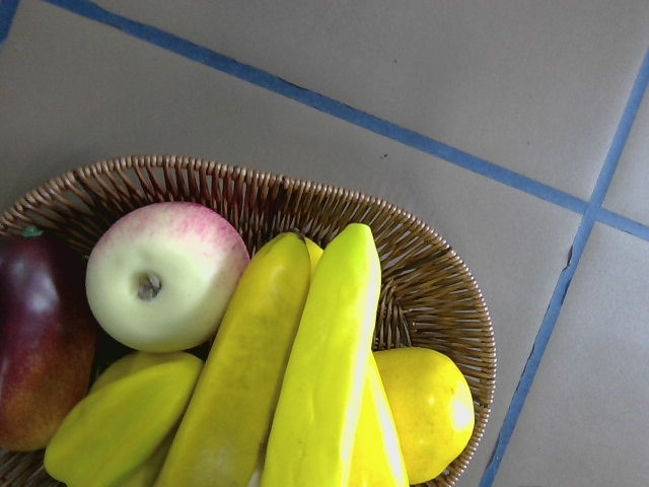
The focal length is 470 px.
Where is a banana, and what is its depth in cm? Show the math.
Location: (217, 446)
Edges: (209, 353), (281, 382)
Size in the image = √((281 - 209)² + (382 - 353)²) = 78 px
True size ≈ 3.6 cm
Depth = focal length × true size / size in the image = 470 × 3.6 / 78 = 21.7 cm
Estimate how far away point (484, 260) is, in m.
0.330
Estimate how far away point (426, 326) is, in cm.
31.4
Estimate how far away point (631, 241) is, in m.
0.345
